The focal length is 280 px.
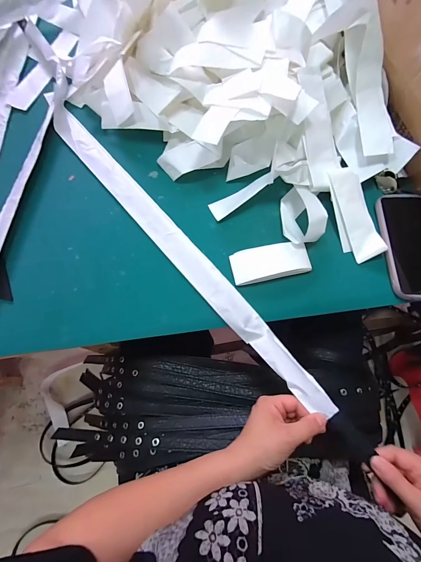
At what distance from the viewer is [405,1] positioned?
419 millimetres

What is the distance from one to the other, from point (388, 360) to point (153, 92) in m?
1.167

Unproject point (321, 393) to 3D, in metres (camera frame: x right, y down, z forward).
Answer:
(0.140, 0.142, 0.354)

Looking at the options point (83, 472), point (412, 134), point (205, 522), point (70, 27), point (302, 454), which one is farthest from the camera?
point (83, 472)

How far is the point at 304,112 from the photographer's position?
410mm

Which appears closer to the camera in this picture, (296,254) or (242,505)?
(242,505)

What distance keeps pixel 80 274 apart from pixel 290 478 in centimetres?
37.7

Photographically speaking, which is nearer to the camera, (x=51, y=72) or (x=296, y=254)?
(x=296, y=254)

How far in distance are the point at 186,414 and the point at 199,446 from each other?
0.047 metres

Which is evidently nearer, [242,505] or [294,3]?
[242,505]

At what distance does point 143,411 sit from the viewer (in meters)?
0.437

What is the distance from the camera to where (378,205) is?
0.456 metres

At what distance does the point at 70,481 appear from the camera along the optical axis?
97.5 centimetres

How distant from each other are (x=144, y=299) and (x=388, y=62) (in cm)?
53.8

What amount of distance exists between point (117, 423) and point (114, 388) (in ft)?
0.176

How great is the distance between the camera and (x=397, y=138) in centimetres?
43.9

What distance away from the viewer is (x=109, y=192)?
1.534 feet

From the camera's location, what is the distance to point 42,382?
1.036m

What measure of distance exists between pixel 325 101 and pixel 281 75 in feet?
0.286

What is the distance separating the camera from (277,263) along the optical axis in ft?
1.369

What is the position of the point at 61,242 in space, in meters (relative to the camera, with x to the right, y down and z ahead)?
(-0.230, -0.060, 0.436)

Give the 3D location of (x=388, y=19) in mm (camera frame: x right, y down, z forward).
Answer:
(279, -408, 441)

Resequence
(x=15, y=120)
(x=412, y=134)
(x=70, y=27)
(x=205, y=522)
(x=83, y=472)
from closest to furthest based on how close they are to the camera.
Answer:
(x=205, y=522)
(x=412, y=134)
(x=15, y=120)
(x=70, y=27)
(x=83, y=472)
